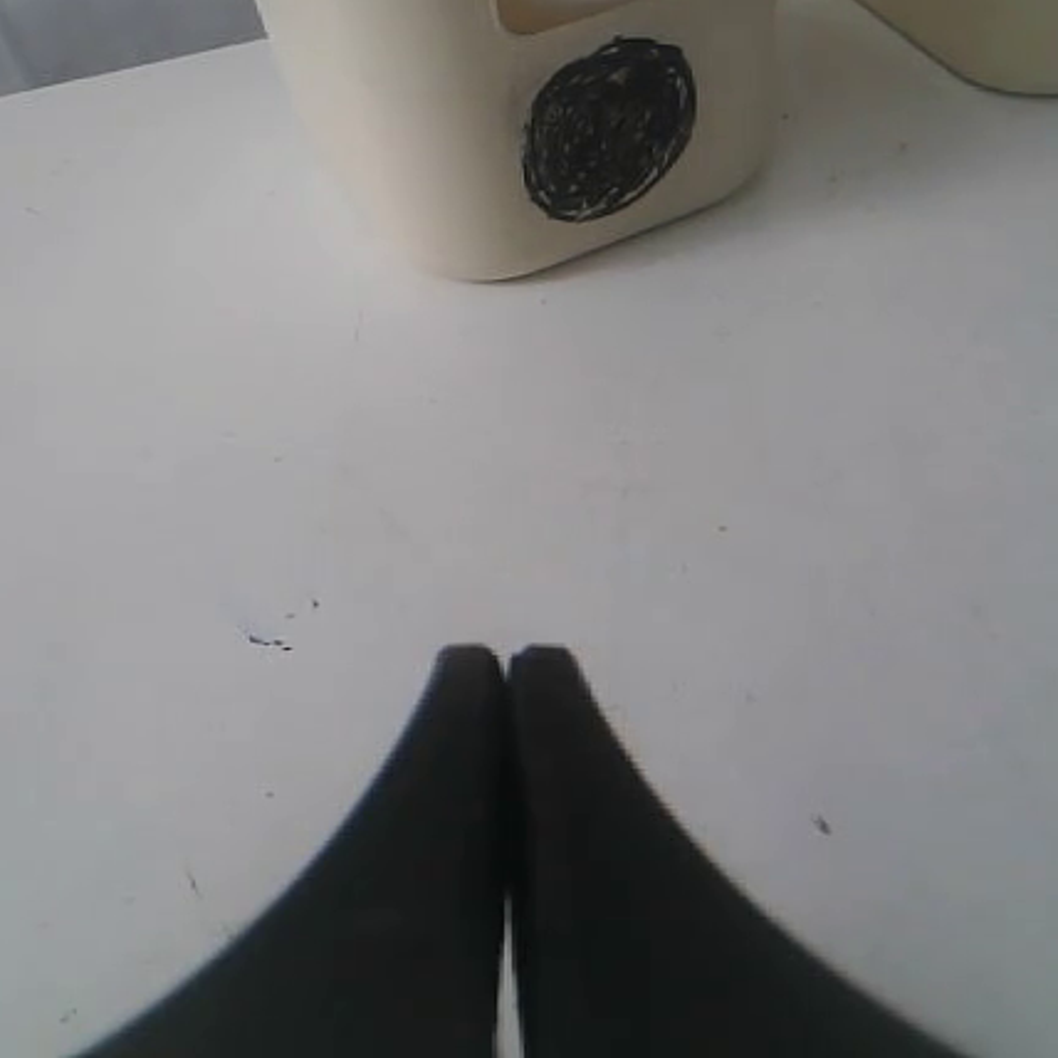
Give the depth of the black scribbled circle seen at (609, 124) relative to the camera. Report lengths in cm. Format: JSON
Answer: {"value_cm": 43.0}
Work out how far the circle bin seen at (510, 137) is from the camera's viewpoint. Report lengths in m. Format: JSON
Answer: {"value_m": 0.418}
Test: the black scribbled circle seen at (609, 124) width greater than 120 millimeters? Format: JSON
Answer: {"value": false}
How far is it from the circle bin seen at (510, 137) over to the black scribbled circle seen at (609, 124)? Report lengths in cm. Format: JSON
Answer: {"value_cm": 3.8}
